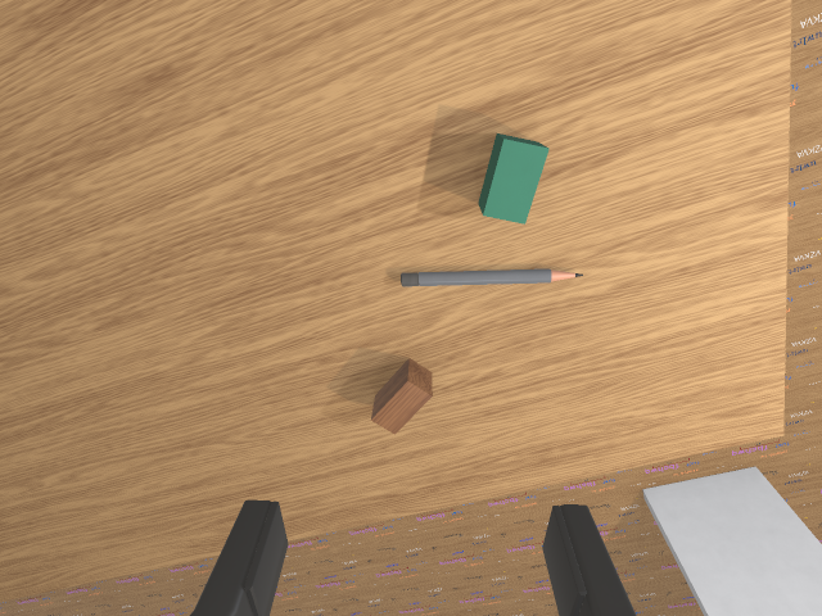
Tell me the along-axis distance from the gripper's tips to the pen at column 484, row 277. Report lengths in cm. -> 22.0
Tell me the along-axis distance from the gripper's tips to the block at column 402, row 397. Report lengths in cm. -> 19.4
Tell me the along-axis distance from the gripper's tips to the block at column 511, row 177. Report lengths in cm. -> 20.2
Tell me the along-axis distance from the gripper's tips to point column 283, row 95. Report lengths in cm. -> 23.9
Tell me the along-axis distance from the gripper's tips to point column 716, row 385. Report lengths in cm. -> 22.1
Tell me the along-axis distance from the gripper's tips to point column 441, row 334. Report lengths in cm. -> 22.8
